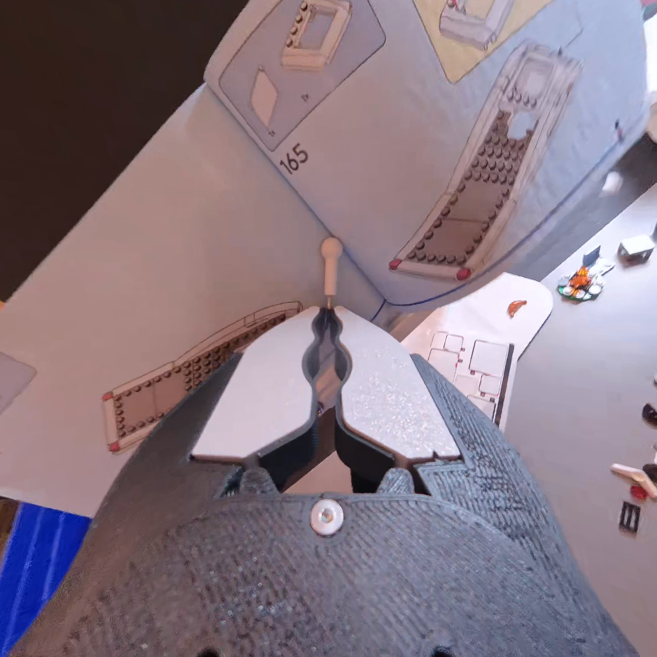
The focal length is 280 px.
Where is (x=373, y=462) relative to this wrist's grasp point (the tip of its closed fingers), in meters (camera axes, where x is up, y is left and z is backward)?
(-0.042, -0.012, 0.076)

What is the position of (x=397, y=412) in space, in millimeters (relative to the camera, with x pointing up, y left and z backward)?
(-23, -19, -75)

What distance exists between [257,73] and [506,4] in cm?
10.6

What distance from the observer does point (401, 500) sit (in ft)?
0.172

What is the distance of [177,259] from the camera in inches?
4.38

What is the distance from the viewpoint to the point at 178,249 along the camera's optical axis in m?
0.110

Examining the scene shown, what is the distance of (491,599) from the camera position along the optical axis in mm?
41

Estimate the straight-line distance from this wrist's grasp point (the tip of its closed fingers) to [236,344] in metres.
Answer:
0.048

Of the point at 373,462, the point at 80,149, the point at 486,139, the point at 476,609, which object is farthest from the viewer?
the point at 486,139

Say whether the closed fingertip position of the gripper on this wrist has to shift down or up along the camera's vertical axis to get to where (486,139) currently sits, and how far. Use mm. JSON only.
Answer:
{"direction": "up", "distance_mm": 76}

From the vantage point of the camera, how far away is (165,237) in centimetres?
10.7

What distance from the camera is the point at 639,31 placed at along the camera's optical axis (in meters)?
0.127

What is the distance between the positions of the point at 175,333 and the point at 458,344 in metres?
0.258

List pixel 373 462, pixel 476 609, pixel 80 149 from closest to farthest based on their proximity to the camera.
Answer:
1. pixel 476 609
2. pixel 373 462
3. pixel 80 149

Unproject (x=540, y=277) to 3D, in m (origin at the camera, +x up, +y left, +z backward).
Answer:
(0.053, -0.218, -0.284)

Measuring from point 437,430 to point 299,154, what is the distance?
107 mm

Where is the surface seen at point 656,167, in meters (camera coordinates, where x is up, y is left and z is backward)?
(0.160, -0.326, -0.274)

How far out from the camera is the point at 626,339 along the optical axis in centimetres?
22.7

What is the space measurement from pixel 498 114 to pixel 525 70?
0.066ft

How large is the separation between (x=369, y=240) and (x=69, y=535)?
614 mm

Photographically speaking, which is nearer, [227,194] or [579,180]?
[227,194]

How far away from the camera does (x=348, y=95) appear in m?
0.099

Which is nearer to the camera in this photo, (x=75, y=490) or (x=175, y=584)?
(x=175, y=584)

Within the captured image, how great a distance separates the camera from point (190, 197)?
0.342 ft

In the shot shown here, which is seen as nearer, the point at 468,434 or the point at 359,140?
the point at 468,434

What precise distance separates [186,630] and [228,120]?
133 mm

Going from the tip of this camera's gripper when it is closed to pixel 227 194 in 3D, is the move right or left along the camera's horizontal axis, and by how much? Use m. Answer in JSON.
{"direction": "left", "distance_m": 0.039}
